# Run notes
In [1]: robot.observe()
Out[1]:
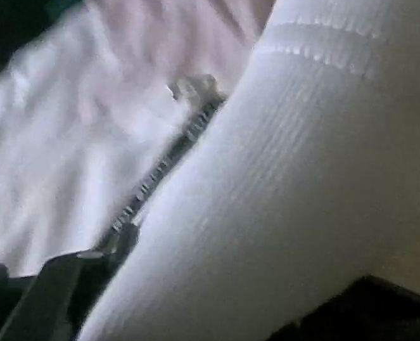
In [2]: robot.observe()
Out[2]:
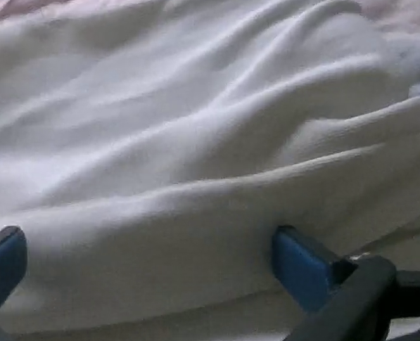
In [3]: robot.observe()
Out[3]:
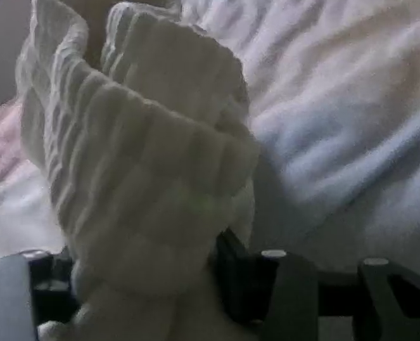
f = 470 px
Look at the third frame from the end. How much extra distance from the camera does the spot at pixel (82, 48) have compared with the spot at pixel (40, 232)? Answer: Roughly 13.7 centimeters farther from the camera.
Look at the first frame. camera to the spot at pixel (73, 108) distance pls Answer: About 35.7 centimeters from the camera.
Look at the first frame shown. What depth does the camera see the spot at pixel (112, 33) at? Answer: Roughly 40.3 centimeters from the viewpoint.
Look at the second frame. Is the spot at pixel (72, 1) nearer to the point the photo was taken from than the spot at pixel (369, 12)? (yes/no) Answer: no
